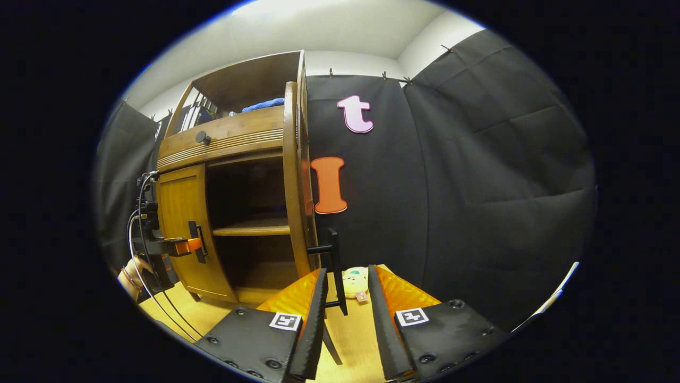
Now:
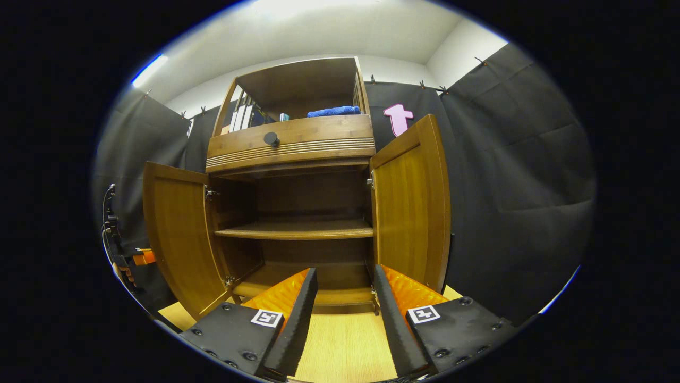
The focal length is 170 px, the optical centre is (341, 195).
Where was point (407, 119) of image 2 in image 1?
[362, 110]
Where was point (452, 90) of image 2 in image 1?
[416, 80]
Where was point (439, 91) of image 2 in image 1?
[402, 82]
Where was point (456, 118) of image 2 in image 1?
[419, 108]
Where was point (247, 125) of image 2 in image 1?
[193, 125]
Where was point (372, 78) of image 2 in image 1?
[330, 72]
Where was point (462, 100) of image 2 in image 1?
[426, 89]
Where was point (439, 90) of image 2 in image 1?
[402, 81]
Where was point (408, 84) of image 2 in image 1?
[368, 76]
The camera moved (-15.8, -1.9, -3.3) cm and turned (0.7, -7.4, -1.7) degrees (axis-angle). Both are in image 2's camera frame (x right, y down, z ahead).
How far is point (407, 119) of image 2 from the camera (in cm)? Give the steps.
Same point in image 1: (362, 110)
Lens distortion: too large to triangulate
Estimated depth ~ 96.1 cm
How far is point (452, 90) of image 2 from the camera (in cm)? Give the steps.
Same point in image 1: (416, 80)
Lens distortion: too large to triangulate
Estimated depth ~ 85.2 cm
